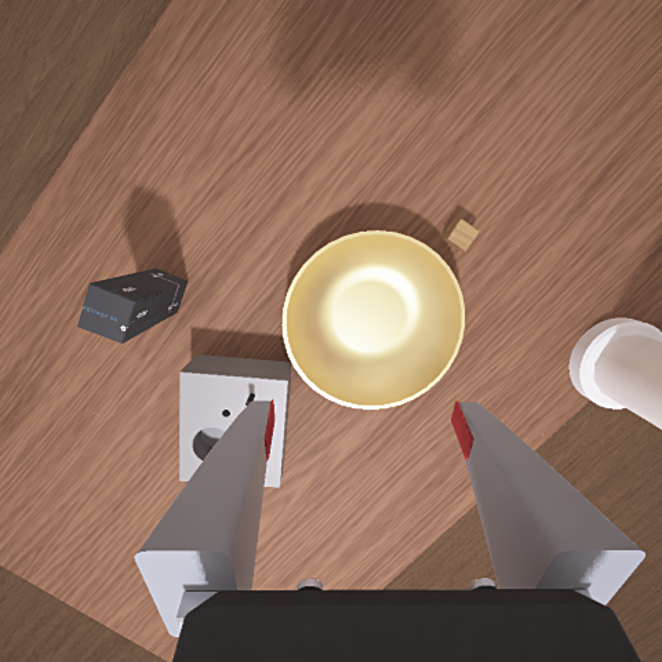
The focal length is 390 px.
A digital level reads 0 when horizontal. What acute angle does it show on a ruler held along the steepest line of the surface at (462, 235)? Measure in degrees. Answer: 1
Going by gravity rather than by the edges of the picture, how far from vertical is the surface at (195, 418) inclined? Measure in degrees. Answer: 90
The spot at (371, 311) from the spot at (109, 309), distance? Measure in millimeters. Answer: 217
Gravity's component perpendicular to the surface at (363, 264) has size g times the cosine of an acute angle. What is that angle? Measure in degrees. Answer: 32
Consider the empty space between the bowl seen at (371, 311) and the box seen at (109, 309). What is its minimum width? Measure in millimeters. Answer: 93
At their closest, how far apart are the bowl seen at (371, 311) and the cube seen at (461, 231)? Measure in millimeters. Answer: 23
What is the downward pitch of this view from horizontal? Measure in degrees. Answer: 76
